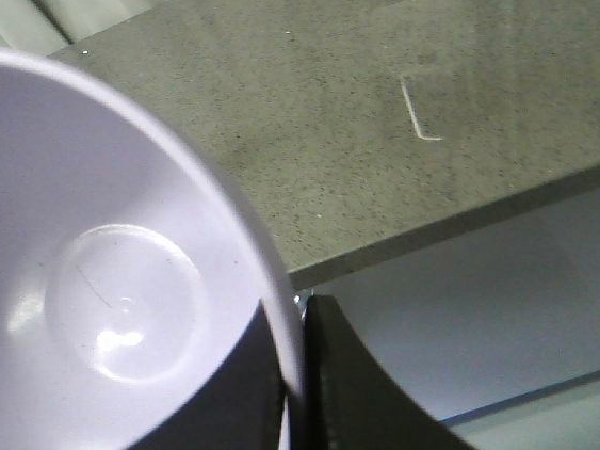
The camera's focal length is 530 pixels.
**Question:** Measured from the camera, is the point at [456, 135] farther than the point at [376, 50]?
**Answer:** No.

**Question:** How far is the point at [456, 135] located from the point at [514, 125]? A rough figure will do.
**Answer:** Approximately 2 inches.

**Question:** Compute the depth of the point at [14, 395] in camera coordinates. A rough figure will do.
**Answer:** Maybe 6 inches.

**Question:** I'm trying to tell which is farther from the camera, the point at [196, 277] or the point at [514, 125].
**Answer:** Probably the point at [514, 125].

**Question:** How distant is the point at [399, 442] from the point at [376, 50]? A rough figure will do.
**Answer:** My estimate is 24 inches.

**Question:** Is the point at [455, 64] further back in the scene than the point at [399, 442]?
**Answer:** Yes.

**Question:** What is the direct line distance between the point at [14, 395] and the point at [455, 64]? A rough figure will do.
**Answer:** Just about 21 inches.

